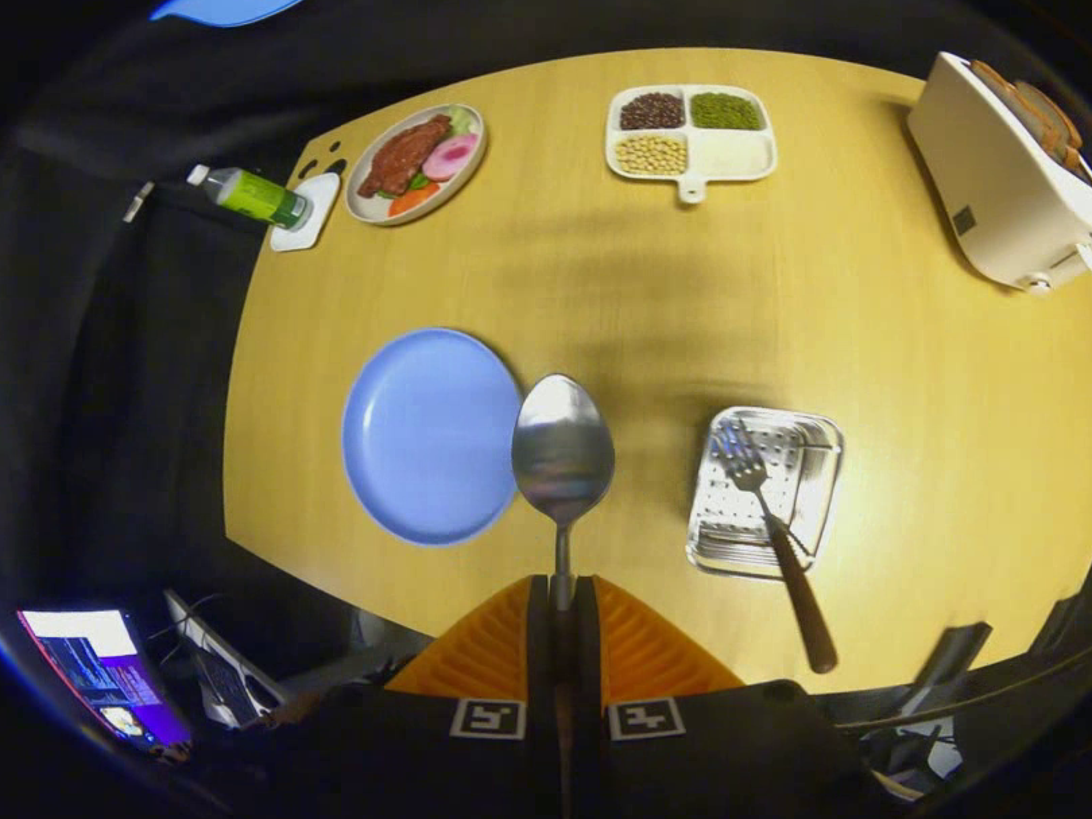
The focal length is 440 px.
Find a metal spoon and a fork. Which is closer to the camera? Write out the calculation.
Metal spoon: at (560, 450), depth ≈ 14.4 cm
Fork: at (817, 645), depth ≈ 11.8 cm
Comparison: 11.8 < 14.4
Closer: fork
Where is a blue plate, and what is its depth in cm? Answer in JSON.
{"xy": [433, 399], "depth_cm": 37.9}
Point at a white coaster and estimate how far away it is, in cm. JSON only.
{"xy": [320, 187], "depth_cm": 49.2}
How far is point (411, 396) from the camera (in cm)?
38.5
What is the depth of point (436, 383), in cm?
37.7
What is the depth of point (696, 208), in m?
0.317
